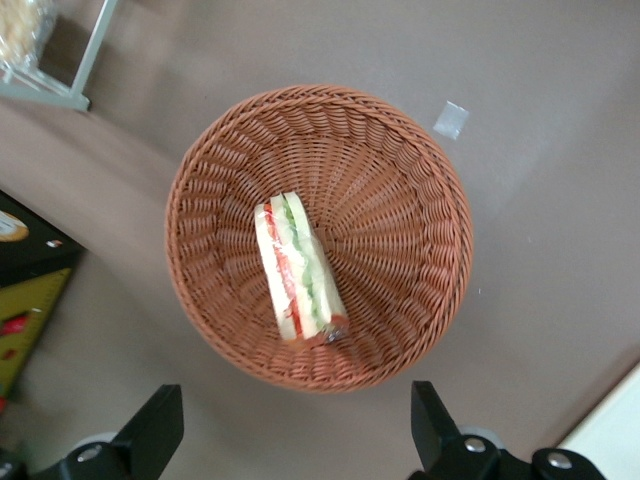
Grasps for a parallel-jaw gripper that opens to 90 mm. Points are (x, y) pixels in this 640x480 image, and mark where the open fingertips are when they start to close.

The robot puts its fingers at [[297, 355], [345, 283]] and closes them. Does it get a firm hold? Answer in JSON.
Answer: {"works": true}

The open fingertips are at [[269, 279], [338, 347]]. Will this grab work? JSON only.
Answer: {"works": false, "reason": "slips"}

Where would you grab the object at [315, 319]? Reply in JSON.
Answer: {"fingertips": [[263, 320], [344, 278]]}

